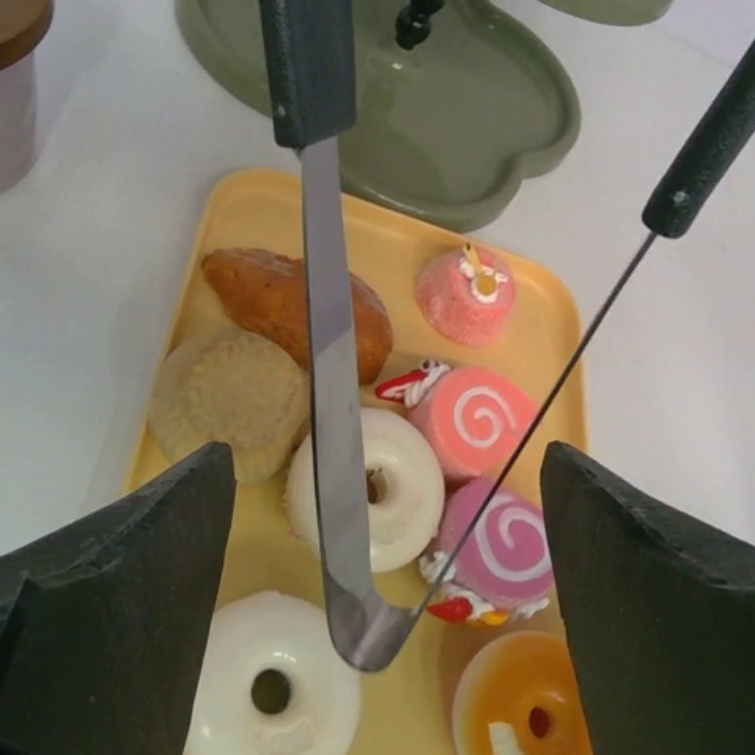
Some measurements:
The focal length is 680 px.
Question: Suppose the white donut near (266,629) is centered in the frame; which way should the camera turn to center the orange donut near (516,714) instead, right or left?
Answer: right

Question: If you're looking at the white donut near (266,629) in the image and want to look at the orange donut near (516,714) next, which way do you shift your gaze, left or right?
Answer: right

